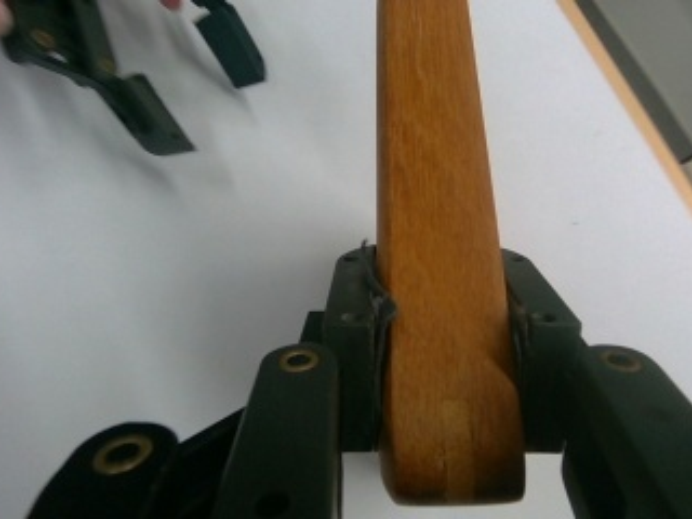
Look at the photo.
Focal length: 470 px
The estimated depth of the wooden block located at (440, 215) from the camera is 9.2 cm.
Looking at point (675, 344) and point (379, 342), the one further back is point (675, 344).
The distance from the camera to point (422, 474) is 7.4 cm.
